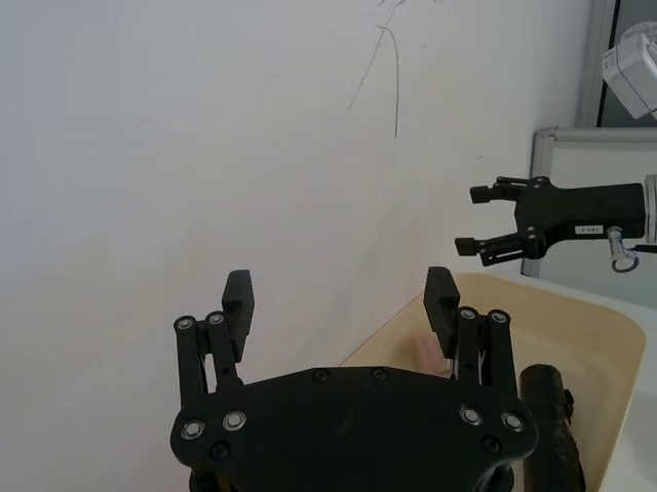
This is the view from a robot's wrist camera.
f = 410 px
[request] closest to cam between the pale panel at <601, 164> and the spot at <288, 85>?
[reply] spot at <288, 85>
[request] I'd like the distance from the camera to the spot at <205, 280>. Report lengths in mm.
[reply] 313
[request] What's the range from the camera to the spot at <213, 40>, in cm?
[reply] 27.0
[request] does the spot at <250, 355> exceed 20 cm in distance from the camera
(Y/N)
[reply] Y
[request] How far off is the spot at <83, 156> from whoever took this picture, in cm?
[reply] 23.3
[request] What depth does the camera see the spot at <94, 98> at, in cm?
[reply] 23.0
